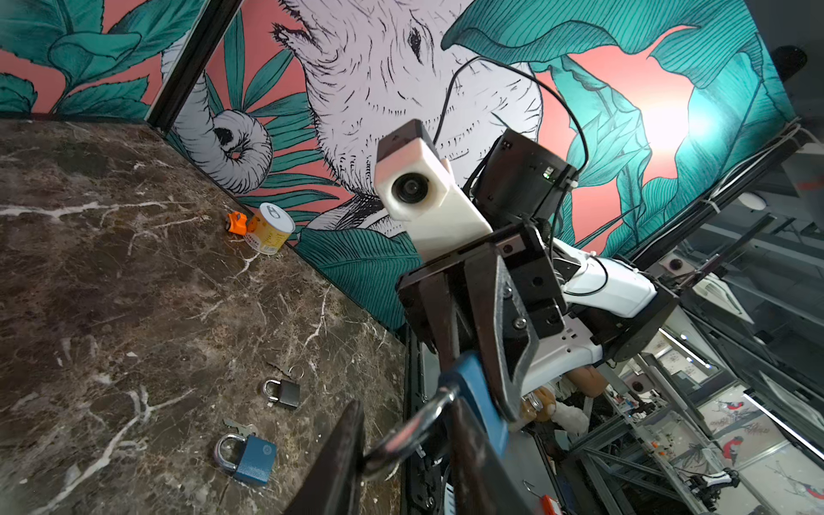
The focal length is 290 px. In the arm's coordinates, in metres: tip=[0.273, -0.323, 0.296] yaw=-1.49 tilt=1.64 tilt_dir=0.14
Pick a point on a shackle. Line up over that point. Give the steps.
Shackle: at (415, 428)
Spot straight below the gripper: below the picture
Gap right in the picture ~ 0.000 m
Gap up in the picture ~ -0.008 m (as if seen from straight overhead; perspective puts the point's pixel above the landing spot)
Picture right, in the arm's axes = (cos(yaw), sin(yaw)) = (cos(-1.49), sin(-1.49)) = (0.081, -0.997)
Picture up, in the arm's axes = (-sin(yaw), cos(yaw)) = (0.997, 0.081)
Move = gap right * picture right + gap up * picture up = 0.000 * (0.081, -0.997) + (-0.008) * (0.997, 0.081) = (-0.008, -0.001) m
Target = tip + move = (0.273, -0.323) + (-0.008, -0.001) = (0.265, -0.324) m
Length of the move = sqrt((-0.008)**2 + (-0.001)**2) = 0.008 m
Lined up before the move (within 0.02 m)? 0.008 < 0.02, so yes
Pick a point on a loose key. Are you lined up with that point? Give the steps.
Loose key: at (237, 427)
Spot straight below the gripper: below the picture
Gap right in the picture ~ 0.000 m
Gap up in the picture ~ 0.170 m
Picture right, in the arm's axes = (cos(yaw), sin(yaw)) = (cos(-1.49), sin(-1.49)) = (0.081, -0.997)
Picture up, in the arm's axes = (-sin(yaw), cos(yaw)) = (0.997, 0.081)
Move = gap right * picture right + gap up * picture up = 0.000 * (0.081, -0.997) + 0.170 * (0.997, 0.081) = (0.169, 0.014) m
Target = tip + move = (0.273, -0.323) + (0.169, 0.014) = (0.442, -0.309) m
Length of the move = sqrt(0.169**2 + 0.014**2) = 0.170 m
Lined up (within 0.02 m)? 0.170 >= 0.02, so no
